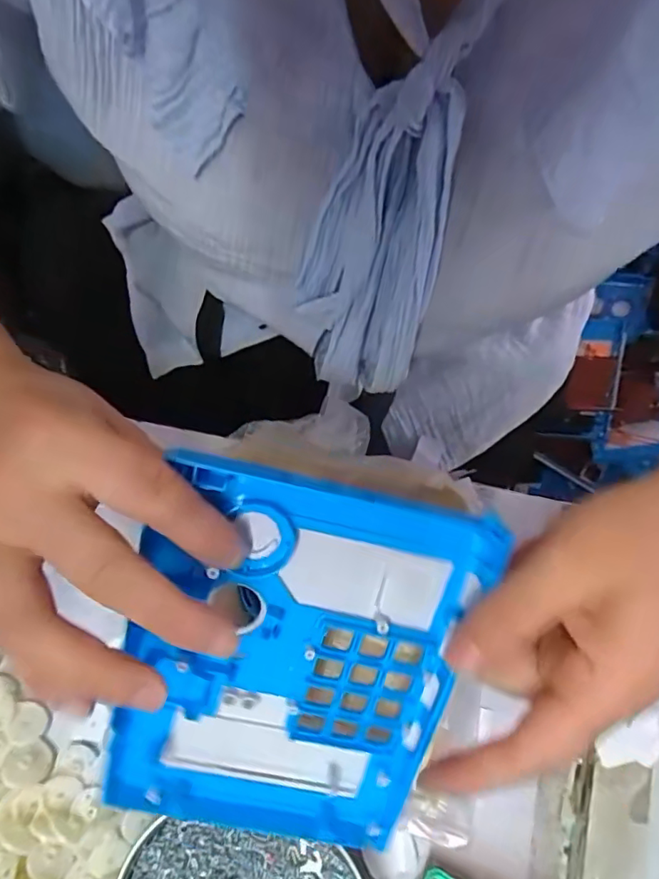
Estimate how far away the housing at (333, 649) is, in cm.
23.0
